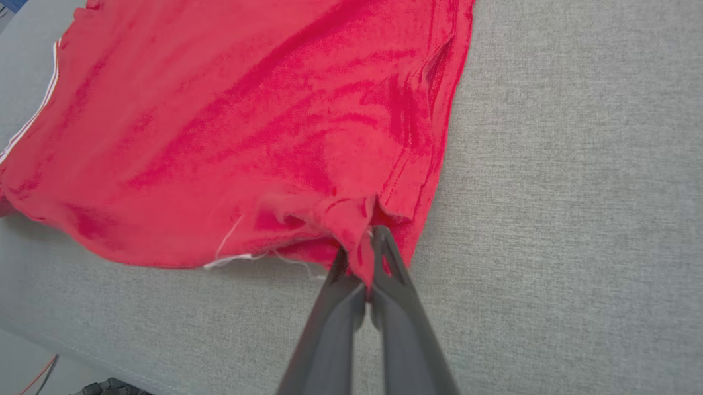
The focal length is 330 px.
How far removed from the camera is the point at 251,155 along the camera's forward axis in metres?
0.213

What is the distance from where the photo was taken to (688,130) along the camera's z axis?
0.149 m

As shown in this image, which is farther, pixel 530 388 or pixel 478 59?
pixel 478 59

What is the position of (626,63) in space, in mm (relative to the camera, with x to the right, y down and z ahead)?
(145, -70, 166)

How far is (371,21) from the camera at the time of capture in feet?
0.695

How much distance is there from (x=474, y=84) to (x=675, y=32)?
10.6cm

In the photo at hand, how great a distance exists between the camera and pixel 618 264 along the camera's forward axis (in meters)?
0.144

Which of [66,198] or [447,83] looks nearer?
[447,83]

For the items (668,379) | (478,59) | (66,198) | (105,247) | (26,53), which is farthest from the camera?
(26,53)

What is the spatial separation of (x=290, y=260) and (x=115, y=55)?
10.67 inches

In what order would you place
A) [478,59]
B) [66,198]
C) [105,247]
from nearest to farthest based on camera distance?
1. [478,59]
2. [105,247]
3. [66,198]

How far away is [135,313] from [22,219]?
17.6 centimetres

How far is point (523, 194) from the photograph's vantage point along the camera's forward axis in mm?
163

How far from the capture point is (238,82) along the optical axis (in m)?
0.230

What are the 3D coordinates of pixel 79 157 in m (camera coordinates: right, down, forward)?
(-0.223, -0.033, 0.265)

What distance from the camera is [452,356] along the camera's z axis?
158mm

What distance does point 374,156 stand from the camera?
179 mm

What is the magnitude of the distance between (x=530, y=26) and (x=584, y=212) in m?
0.112

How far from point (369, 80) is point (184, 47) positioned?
16.9 centimetres

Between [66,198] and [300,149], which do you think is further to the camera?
[66,198]

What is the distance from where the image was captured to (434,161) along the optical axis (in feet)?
0.575

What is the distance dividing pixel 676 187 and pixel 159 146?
30.8 cm

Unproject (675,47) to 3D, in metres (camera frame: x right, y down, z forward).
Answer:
(0.169, -0.079, 0.162)
